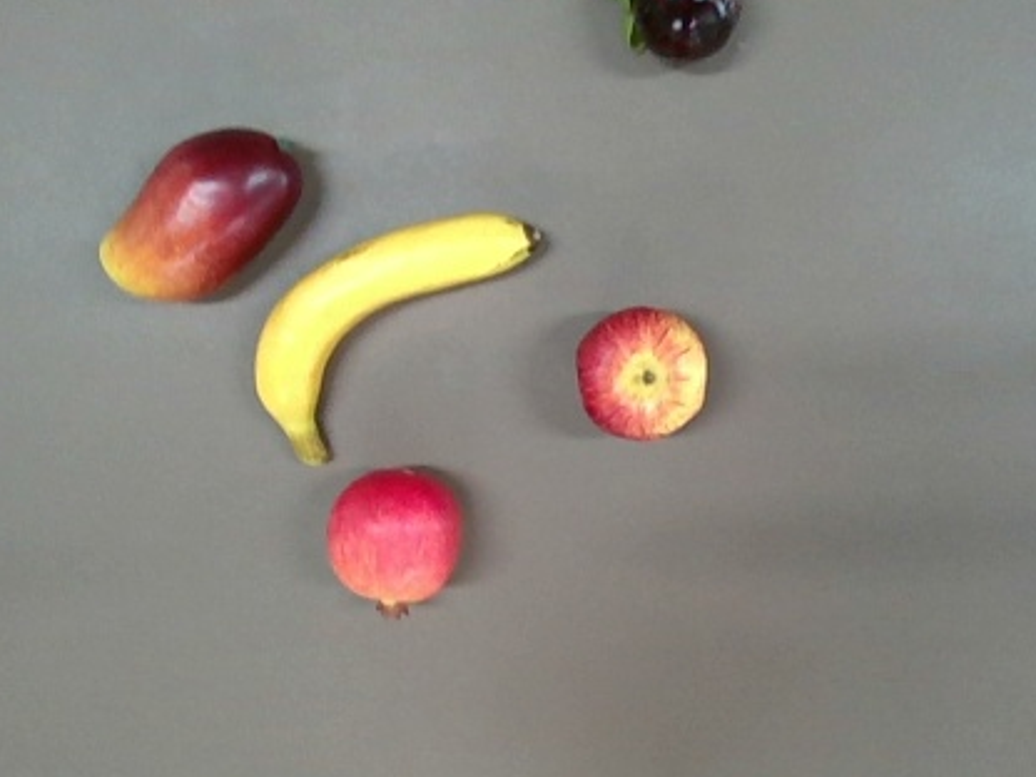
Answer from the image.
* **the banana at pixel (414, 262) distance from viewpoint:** 53.2 cm.
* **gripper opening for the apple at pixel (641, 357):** 6.8 cm.
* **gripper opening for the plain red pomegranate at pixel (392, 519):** 7.9 cm.
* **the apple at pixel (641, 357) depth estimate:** 51.6 cm.
